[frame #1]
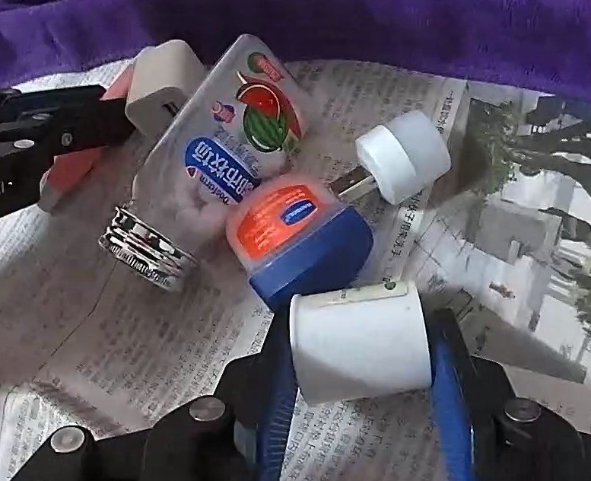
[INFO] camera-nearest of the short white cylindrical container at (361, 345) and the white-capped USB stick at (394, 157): short white cylindrical container
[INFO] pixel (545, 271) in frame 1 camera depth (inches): 4.8
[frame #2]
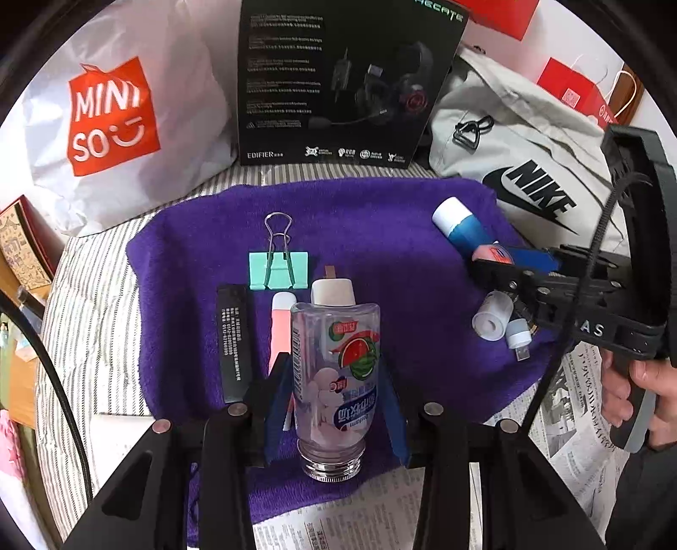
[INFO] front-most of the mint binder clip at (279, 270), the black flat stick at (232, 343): black flat stick
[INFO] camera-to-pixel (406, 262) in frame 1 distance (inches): 5.3
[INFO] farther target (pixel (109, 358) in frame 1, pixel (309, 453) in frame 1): pixel (109, 358) in frame 1
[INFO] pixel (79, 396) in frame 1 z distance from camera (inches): 5.6
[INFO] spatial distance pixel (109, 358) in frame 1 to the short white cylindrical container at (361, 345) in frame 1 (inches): 3.7
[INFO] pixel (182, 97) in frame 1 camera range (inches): 6.3
